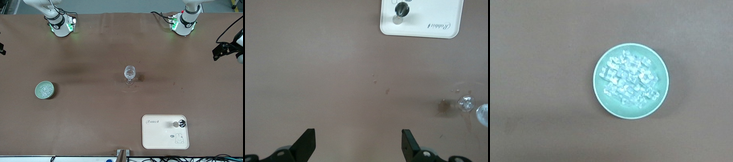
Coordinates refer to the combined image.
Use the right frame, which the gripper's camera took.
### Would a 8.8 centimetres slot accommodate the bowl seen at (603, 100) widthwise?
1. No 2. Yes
1. No

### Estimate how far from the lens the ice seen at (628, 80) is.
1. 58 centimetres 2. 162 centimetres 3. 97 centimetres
1. 58 centimetres

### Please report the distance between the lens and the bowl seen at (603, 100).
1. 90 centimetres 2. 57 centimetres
2. 57 centimetres

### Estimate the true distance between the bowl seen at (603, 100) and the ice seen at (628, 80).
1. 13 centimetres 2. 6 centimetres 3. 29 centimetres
2. 6 centimetres

